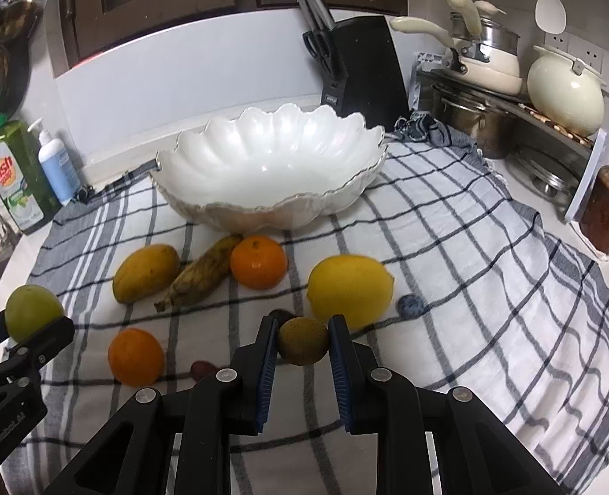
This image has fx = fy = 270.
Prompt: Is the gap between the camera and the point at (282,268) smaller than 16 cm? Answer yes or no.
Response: no

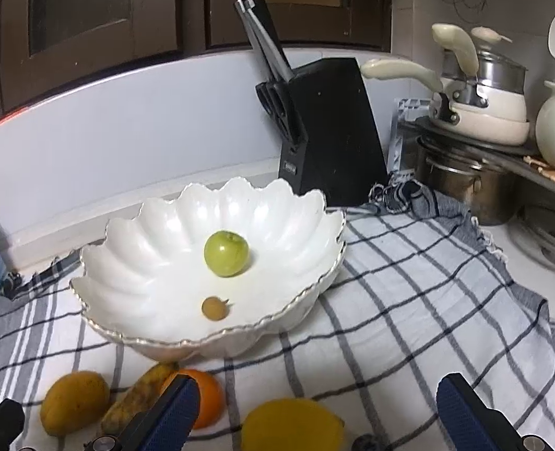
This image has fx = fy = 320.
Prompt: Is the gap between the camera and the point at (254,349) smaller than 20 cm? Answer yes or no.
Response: no

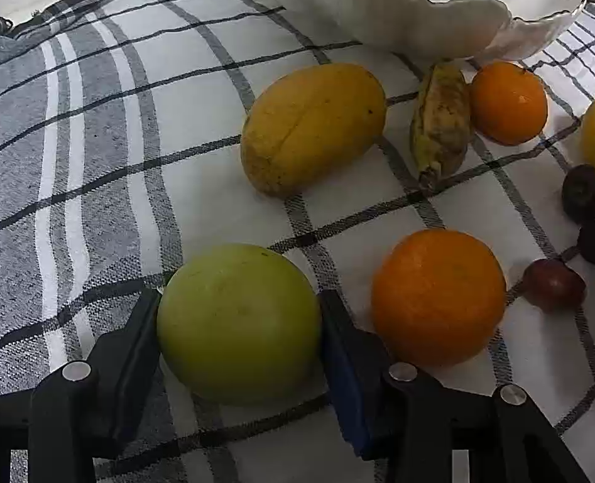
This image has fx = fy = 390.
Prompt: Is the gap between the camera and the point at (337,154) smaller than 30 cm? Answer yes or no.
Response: yes

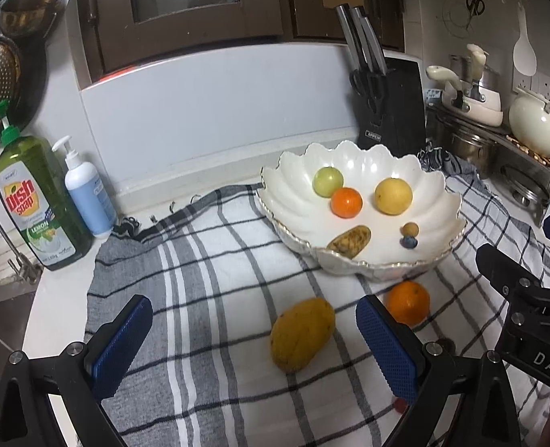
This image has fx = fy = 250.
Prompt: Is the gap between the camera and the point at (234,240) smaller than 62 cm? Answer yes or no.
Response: yes

